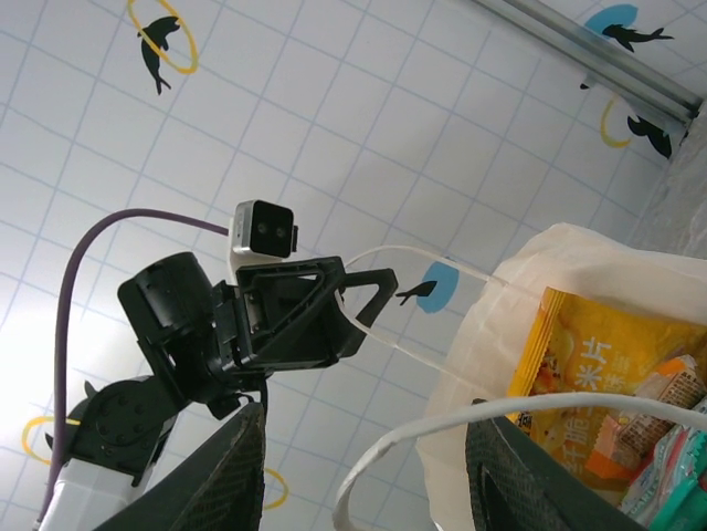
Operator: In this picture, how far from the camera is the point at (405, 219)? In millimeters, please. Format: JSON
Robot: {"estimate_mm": 605}
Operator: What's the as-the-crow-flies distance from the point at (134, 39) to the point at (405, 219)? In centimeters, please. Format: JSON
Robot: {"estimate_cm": 42.1}
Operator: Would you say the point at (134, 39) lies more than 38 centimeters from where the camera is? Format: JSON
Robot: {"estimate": true}
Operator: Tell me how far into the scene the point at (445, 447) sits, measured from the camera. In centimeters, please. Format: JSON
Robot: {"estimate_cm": 26.9}
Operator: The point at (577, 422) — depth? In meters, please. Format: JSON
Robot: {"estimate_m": 0.257}
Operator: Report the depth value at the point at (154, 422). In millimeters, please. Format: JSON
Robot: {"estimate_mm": 321}
